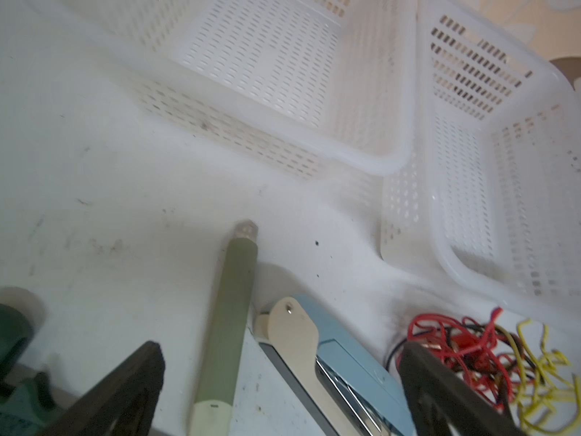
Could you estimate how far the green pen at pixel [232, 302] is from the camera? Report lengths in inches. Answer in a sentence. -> From the lens, the green pen at pixel [232, 302] is about 7.6in away.
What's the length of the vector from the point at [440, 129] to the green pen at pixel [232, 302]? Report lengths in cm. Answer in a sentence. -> The vector from the point at [440, 129] to the green pen at pixel [232, 302] has a length of 39.1cm.
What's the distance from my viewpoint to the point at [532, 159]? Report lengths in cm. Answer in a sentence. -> In camera coordinates, the point at [532, 159] has a depth of 35.0cm.
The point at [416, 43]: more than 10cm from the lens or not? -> yep
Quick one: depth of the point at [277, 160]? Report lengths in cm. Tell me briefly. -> The point at [277, 160] sits 23.1cm from the camera.
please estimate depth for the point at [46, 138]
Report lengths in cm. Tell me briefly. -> The camera is separated from the point at [46, 138] by 20.0cm.
